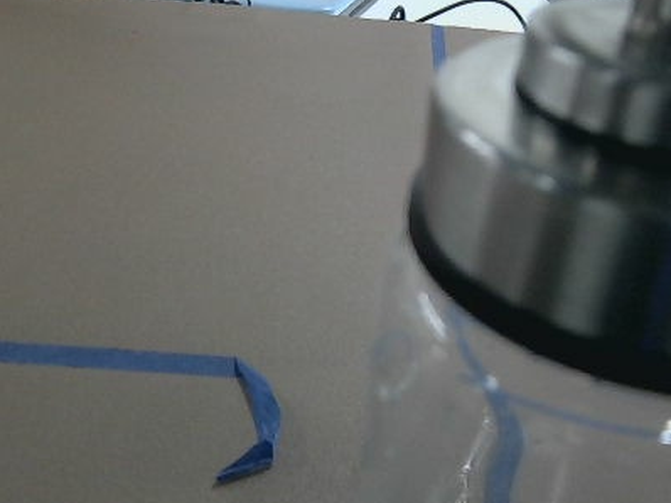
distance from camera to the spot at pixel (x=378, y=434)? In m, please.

~0.260 m

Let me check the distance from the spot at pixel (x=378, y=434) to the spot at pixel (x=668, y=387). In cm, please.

~19.7 cm

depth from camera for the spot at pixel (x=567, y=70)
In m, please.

~0.070 m

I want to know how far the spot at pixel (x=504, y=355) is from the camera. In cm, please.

~12.7 cm

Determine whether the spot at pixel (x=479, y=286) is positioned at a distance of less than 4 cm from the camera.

No

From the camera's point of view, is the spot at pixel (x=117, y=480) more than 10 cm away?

Yes

